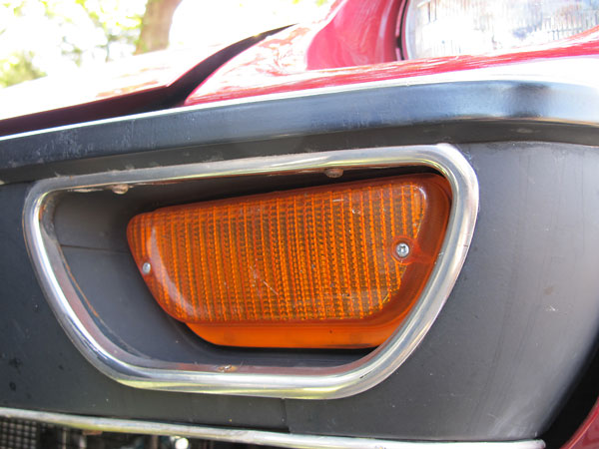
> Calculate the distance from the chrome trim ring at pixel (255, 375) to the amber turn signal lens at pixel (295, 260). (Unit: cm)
About 5.9 cm
